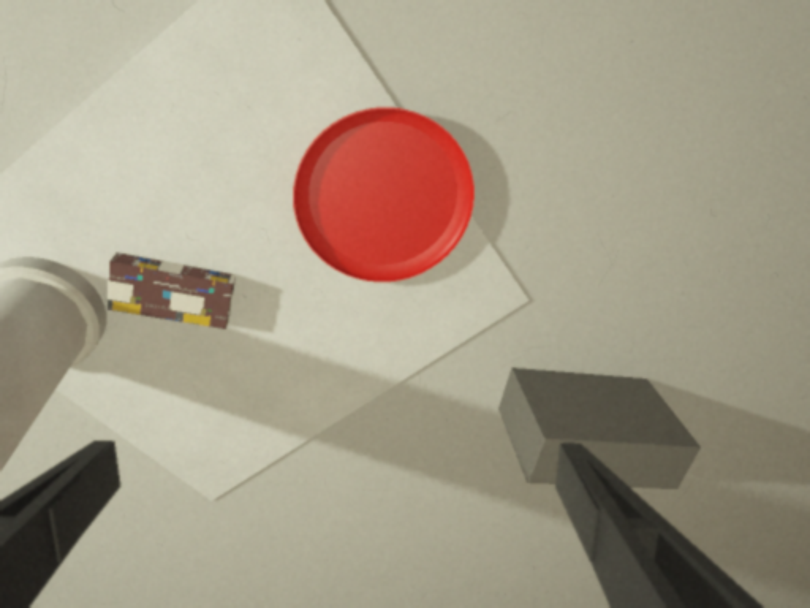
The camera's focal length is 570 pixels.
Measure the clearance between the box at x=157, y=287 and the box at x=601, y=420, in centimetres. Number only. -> 24.9
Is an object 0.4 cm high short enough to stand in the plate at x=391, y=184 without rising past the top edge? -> Yes
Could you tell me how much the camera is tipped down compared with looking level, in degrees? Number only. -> 60
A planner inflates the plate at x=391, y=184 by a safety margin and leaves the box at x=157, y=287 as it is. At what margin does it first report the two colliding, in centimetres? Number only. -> 6.3
